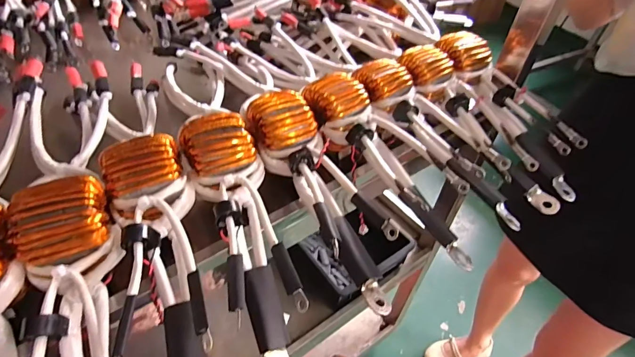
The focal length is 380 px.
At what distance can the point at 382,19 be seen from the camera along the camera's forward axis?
1.950 feet

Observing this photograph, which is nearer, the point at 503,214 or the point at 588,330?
the point at 503,214

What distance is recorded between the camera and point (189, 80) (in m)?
0.606

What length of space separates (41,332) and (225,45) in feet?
1.356

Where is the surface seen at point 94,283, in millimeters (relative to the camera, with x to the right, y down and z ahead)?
(-171, 81, 291)

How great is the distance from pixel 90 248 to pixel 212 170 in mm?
116

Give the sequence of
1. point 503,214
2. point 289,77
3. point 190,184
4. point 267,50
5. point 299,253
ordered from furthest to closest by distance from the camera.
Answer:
point 299,253, point 267,50, point 289,77, point 503,214, point 190,184

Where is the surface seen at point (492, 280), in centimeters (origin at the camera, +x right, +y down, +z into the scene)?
(46.3, 27.0, 99.9)

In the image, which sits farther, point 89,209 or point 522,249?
point 522,249

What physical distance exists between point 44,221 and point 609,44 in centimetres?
75.4

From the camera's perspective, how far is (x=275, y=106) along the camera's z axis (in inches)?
15.40

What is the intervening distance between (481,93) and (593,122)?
25.7 cm

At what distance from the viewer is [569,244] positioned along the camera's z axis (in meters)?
0.695

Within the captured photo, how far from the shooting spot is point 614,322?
2.227 feet

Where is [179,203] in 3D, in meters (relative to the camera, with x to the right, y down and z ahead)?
(-0.121, 0.022, 0.331)

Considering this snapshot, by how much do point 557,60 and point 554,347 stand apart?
75.49 inches

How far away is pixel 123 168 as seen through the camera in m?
0.320

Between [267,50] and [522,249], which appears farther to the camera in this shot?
[522,249]

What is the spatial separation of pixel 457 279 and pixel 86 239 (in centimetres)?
133.8

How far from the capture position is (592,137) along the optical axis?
0.613 metres

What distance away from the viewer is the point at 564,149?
41.8 centimetres

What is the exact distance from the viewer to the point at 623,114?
1.842ft

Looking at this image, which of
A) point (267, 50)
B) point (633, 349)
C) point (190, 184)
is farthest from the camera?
point (633, 349)
